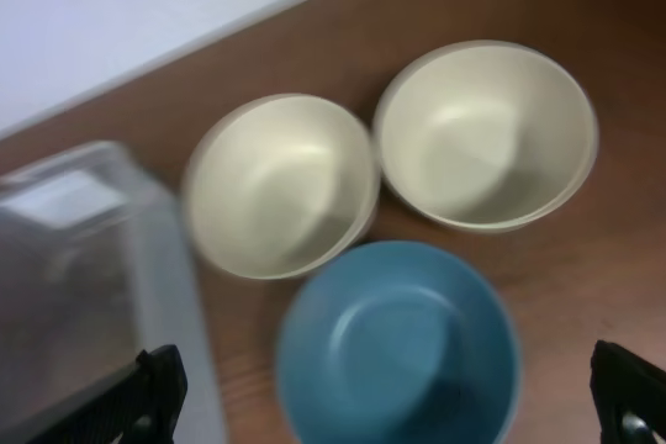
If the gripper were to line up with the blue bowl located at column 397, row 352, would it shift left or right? Pretty sure it's right.
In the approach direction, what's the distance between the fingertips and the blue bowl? Estimated 186 millimetres.
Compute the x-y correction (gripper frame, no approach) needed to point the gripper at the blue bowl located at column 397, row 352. It's 17 millimetres right and 167 millimetres down.
